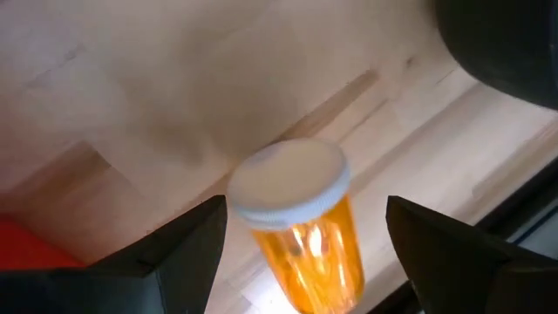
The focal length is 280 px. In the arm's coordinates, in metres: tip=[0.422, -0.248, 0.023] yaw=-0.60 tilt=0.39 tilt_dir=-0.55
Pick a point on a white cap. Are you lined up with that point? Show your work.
White cap: at (289, 182)
Spot straight below the gripper: (312, 204)
Error right in the picture ≈ -0.011 m
Error up in the picture ≈ 0.013 m
Picture right, in the arm's axes = (cos(yaw), sin(yaw)) = (cos(-0.60), sin(-0.60)) = (0.825, -0.565)
Picture up, in the arm's axes = (-sin(yaw), cos(yaw)) = (0.565, 0.825)
Move = error right × picture right + error up × picture up = -0.011 × (0.825, -0.565) + 0.013 × (0.565, 0.825) = (-0.002, 0.017) m
Goal = tip + move = (0.422, -0.248) + (-0.002, 0.017) = (0.420, -0.231) m
Distance to move = √((-0.002)² + 0.017²) = 0.017 m
Lined up (within 0.02 m)? 0.017 < 0.02, so yes
